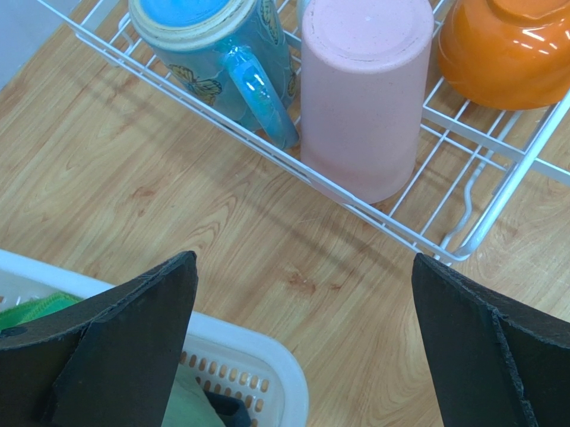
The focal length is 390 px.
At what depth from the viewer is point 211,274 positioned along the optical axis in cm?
35.6

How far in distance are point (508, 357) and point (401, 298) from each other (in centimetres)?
24.3

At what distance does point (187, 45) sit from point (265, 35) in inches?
1.99

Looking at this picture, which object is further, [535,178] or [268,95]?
[535,178]

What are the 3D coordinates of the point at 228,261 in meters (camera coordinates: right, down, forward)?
(-0.051, 0.044, 0.355)

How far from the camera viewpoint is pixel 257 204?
0.361 meters

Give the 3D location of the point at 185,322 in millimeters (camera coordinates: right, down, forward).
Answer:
(-35, 39, 138)

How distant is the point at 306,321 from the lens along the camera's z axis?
1.070 feet

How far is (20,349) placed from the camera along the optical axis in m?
0.062

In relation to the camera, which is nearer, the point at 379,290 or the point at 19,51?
the point at 379,290

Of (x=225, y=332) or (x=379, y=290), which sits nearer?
(x=225, y=332)

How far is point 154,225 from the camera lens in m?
0.381

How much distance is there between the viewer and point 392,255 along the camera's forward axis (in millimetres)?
322

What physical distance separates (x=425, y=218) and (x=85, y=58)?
16.20 inches

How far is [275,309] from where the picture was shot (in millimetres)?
335

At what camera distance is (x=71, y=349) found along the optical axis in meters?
0.072

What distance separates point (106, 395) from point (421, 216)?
0.940 feet

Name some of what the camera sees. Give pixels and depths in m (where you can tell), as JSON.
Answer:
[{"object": "blue patterned mug", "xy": [205, 44], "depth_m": 0.221}, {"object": "orange bowl", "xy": [522, 44], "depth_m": 0.238}, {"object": "white slatted basket", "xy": [263, 365], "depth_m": 0.230}, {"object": "dish rack", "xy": [492, 205]}, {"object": "pink cup", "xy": [364, 89], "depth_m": 0.178}]
